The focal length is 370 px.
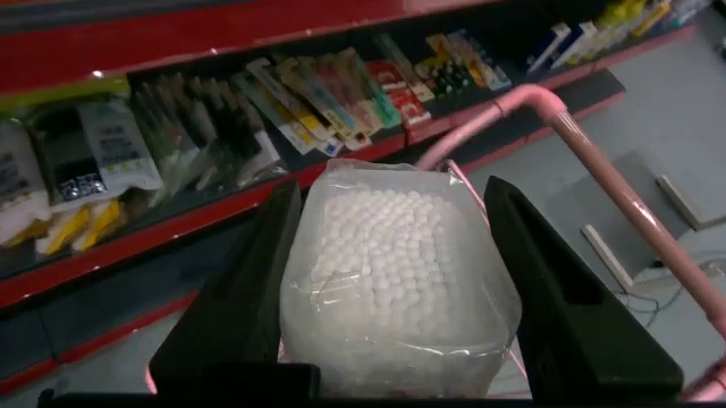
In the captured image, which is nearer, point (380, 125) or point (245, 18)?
point (245, 18)

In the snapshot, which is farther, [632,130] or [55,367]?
[632,130]

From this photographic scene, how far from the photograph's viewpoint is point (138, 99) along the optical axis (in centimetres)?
63.8

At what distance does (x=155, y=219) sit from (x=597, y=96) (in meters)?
1.695

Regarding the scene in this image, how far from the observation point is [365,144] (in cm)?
81.0

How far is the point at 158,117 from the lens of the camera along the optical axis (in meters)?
0.641

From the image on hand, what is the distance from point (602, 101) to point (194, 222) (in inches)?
65.27

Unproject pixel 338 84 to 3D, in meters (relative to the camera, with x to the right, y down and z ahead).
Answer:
(-0.049, -0.268, 0.835)

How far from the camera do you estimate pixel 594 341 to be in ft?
0.231

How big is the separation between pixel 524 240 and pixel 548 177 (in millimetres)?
1587

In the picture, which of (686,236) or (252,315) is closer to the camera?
(252,315)

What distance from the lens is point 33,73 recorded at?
0.302m

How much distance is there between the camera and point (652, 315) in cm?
138.2

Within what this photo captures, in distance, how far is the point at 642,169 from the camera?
168.9cm

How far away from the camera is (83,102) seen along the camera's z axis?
568mm

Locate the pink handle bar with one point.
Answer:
[573,129]

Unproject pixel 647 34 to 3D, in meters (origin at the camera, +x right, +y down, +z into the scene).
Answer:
(0.979, -0.583, 1.275)

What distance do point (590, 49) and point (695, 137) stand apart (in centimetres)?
130.6
